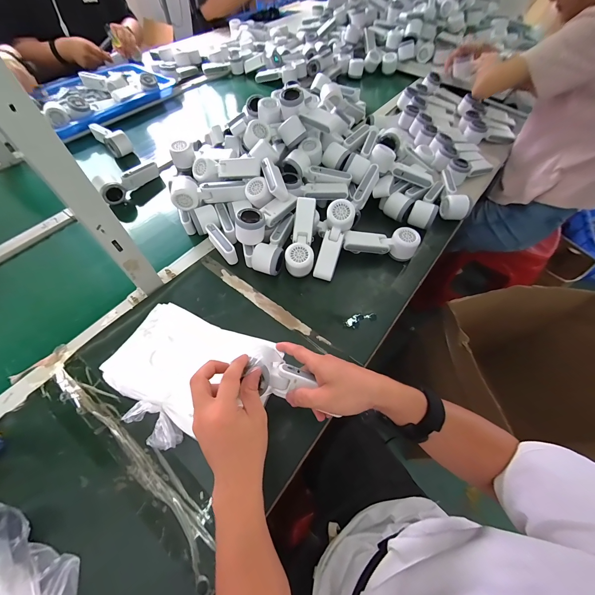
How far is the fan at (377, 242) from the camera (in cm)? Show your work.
Opposite edges: (343, 243), (420, 243)
True span ≈ 17.0 cm
Span in the image = 420 - 343 = 77 px
Focal length ≈ 270 px
Distance from the camera = focal length × true span / span in the image = 270 × 17.0 / 77 = 59.6 cm
